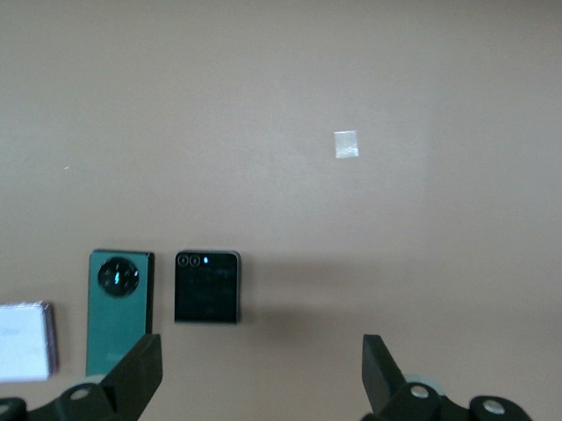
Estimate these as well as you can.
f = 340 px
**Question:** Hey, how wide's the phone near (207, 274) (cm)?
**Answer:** About 7.3 centimetres.

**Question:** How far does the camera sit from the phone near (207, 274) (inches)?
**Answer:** About 15.0 inches.

